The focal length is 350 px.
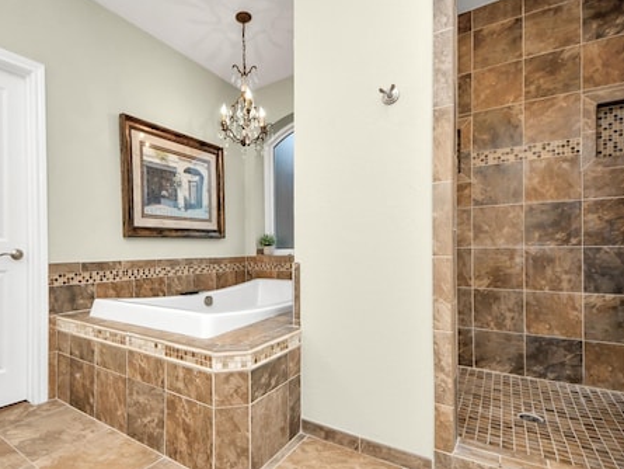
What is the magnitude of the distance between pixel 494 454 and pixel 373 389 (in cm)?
48

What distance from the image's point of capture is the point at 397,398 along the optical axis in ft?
5.02

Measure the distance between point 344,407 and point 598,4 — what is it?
9.23 feet

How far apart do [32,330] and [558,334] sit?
10.7ft

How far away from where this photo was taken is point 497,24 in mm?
2713

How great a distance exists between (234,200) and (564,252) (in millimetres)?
2594

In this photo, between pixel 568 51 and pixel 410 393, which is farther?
pixel 568 51

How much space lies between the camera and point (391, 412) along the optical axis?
1.54 meters

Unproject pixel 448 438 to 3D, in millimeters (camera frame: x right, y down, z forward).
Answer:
(516, 799, 1431)

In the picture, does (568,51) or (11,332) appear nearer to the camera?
(11,332)

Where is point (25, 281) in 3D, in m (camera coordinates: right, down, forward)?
(-1.67, 0.27, 1.83)

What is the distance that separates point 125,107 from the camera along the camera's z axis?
2412 mm

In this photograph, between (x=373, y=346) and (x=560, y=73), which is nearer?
(x=373, y=346)

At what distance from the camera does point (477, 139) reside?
2.74 meters

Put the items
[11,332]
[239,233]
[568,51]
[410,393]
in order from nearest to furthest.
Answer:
[410,393] < [11,332] < [568,51] < [239,233]

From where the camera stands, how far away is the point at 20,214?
6.02 ft

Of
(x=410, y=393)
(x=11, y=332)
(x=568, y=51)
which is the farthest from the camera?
(x=568, y=51)

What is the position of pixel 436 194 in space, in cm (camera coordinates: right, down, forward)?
(47, -15, 148)

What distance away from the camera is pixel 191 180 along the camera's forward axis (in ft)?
9.59

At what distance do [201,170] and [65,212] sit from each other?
1229mm

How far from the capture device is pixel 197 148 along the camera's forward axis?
2981 millimetres

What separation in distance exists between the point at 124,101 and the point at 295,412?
2323mm

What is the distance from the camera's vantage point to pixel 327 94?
1.72m
